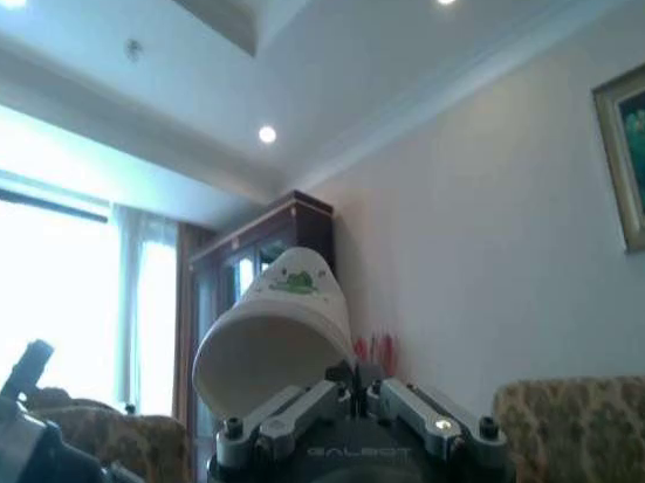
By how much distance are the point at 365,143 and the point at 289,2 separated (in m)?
1.09

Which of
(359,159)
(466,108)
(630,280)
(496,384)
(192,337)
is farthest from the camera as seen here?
(192,337)

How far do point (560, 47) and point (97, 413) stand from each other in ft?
8.77

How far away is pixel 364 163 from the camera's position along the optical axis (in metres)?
3.01

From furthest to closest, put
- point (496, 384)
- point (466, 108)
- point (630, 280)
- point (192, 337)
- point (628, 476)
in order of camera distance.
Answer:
point (192, 337) → point (466, 108) → point (496, 384) → point (630, 280) → point (628, 476)

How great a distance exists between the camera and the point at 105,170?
2846 millimetres

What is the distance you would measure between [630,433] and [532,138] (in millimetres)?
1223

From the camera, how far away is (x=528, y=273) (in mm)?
2066

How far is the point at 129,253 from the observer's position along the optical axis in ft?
11.55

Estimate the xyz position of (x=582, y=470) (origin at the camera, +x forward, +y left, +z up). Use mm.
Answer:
(1490, -1041, -690)

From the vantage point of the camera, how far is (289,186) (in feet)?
11.84

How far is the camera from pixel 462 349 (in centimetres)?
225.7

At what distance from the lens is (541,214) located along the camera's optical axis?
6.759ft

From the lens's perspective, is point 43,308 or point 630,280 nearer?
point 630,280

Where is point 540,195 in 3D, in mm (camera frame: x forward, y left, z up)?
(2077, -1196, 188)

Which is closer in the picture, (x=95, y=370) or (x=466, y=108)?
(x=466, y=108)

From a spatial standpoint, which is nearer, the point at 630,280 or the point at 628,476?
the point at 628,476

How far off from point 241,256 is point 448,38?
1.97m

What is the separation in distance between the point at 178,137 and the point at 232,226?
109.4cm

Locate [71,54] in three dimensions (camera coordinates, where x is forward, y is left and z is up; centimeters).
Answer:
(226.7, 148.0, 82.9)

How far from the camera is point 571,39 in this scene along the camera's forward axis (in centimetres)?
207.0

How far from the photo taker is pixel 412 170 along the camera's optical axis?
8.798 ft

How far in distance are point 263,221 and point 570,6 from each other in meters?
2.23
